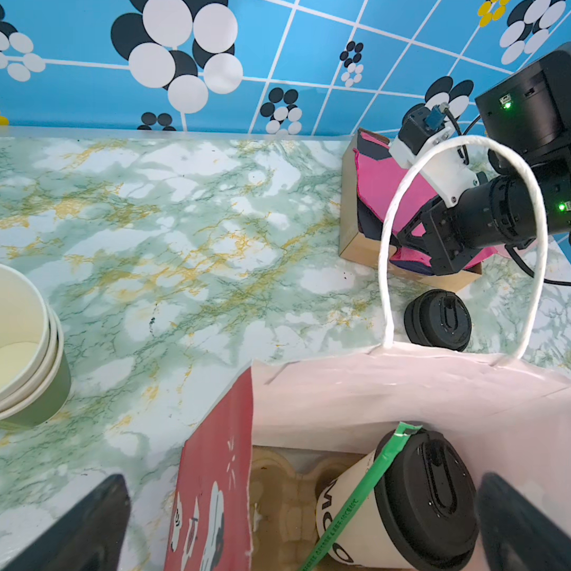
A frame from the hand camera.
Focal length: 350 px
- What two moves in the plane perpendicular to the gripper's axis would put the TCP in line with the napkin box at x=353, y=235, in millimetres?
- Right 76 mm and down 67 mm.
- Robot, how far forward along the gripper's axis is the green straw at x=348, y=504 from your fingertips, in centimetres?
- Approx. 9.4 cm.
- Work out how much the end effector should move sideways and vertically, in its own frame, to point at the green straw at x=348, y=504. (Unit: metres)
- Right 0.035 m and down 0.147 m.
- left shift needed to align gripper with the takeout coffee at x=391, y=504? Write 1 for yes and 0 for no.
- 0
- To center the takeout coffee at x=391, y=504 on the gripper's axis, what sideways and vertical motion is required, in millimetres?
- Right 62 mm and down 139 mm.
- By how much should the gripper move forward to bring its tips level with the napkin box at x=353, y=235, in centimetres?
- Approx. 39.2 cm.
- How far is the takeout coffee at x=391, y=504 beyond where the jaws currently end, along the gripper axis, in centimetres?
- Approx. 8.8 cm.
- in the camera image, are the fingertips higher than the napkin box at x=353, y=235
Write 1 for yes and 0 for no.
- 0.
